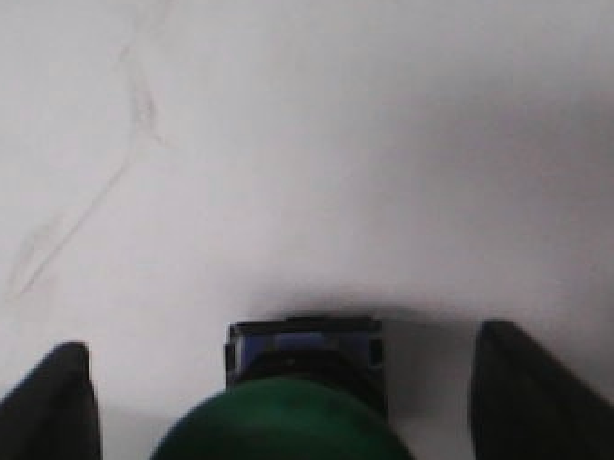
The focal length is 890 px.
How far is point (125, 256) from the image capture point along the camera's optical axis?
0.193m

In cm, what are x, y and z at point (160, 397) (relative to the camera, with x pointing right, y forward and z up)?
(-3.1, 19.3, -3.5)

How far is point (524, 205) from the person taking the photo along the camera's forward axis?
0.187 m

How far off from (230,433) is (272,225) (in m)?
0.080

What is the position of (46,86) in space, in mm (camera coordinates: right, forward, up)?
(-57, 193, 32)

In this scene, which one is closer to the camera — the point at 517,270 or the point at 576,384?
the point at 576,384

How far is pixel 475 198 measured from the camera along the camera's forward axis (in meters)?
0.188

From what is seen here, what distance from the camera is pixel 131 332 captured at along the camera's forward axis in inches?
7.60

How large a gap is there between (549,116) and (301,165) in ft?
0.173

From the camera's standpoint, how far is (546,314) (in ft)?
0.617

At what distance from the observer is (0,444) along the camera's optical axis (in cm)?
8.7

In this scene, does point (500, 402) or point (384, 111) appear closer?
point (500, 402)

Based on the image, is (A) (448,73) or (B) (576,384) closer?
(B) (576,384)

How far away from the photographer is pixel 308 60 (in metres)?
0.189

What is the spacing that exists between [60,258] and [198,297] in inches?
1.24

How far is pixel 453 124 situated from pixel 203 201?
0.056m

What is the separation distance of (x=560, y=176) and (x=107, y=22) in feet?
0.335

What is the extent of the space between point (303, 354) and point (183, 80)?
0.223ft

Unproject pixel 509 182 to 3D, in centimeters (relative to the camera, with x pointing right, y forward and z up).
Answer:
(4.2, 18.7, 1.0)

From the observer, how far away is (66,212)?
193 mm

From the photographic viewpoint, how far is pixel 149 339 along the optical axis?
0.193 metres
